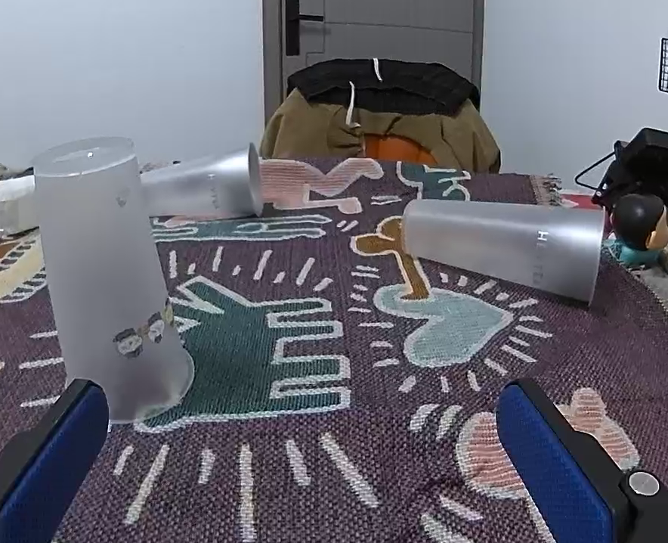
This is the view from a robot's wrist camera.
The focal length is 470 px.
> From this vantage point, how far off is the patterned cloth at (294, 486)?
21.5cm
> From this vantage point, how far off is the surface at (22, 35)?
146.9cm
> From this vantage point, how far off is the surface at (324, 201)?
59.5cm
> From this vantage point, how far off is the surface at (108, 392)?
23.9cm
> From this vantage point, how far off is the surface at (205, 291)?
38.3cm
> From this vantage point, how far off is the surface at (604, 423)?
24.2cm
